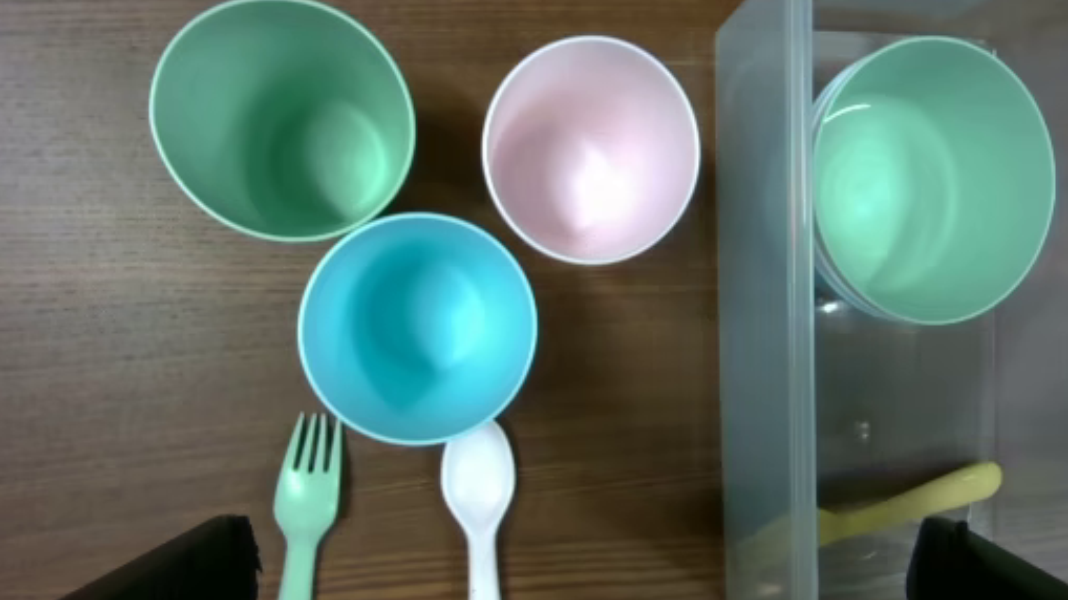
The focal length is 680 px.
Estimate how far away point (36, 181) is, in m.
0.268
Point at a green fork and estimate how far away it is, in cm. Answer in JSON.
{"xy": [313, 464], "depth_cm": 29.3}
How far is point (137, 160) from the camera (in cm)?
27.6
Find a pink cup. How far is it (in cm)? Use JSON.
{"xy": [592, 147], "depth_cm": 31.1}
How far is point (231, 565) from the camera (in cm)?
8.9
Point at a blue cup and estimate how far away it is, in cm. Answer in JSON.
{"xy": [420, 317], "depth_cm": 30.0}
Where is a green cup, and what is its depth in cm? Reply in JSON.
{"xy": [932, 141], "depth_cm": 32.8}
